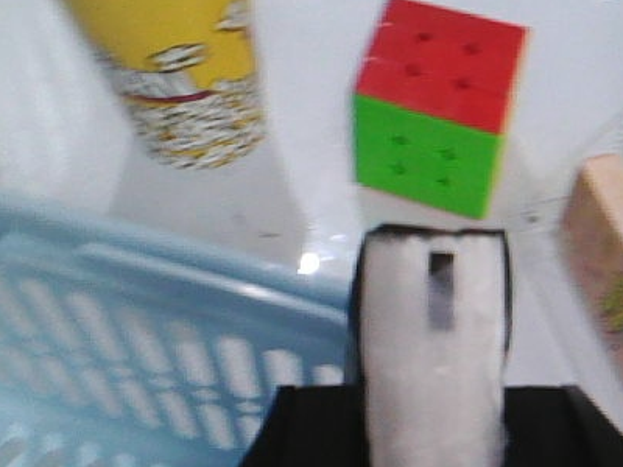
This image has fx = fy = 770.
[request] How wide do my fingers need to spread to hold the puzzle cube?
[reply] The breadth of the puzzle cube is about 3.4 in.
